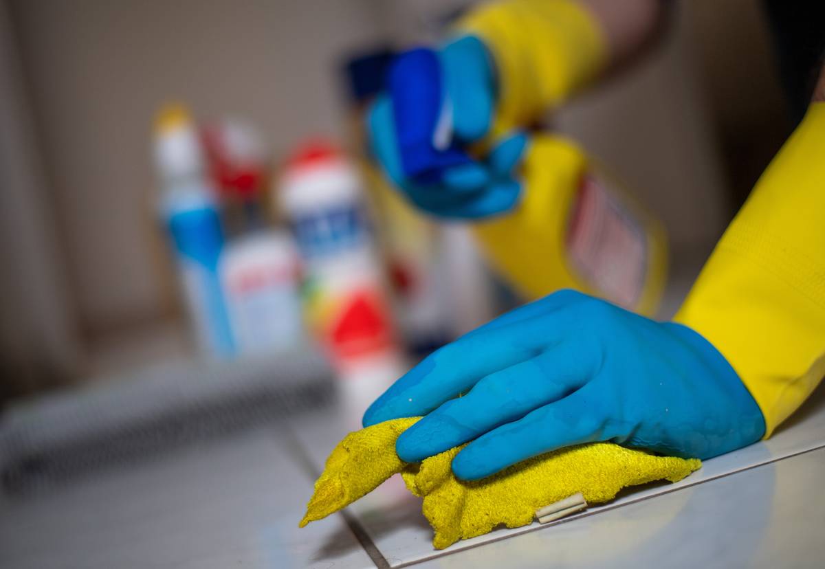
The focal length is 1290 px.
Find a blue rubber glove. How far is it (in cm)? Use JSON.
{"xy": [572, 389], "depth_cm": 62.3}
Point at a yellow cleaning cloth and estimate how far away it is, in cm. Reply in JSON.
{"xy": [487, 493], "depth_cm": 61.0}
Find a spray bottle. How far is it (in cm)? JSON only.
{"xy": [548, 209], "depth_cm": 86.8}
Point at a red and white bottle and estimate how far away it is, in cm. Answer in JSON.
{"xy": [342, 269], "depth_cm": 116.9}
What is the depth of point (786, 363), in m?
0.638
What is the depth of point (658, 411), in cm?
61.4
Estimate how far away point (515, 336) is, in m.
0.625
